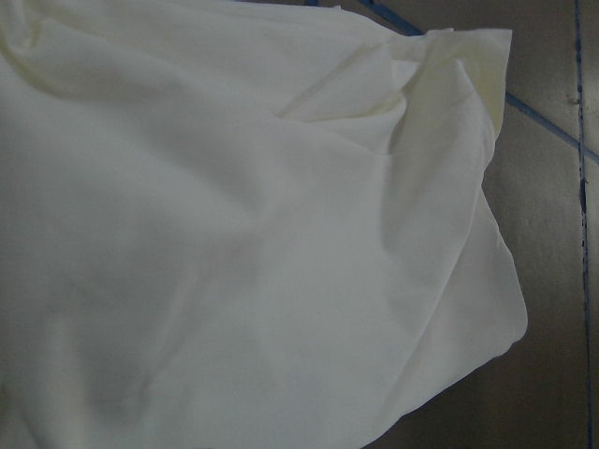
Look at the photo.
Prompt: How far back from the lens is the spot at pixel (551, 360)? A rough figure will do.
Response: roughly 40 centimetres

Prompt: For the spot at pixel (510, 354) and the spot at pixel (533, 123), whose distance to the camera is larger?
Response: the spot at pixel (533, 123)

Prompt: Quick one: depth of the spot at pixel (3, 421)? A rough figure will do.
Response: roughly 15 centimetres

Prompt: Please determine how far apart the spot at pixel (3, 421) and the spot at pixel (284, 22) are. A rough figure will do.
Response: roughly 21 centimetres

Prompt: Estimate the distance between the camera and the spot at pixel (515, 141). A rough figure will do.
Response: roughly 40 centimetres

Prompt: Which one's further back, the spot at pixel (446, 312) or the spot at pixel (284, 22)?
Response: the spot at pixel (446, 312)

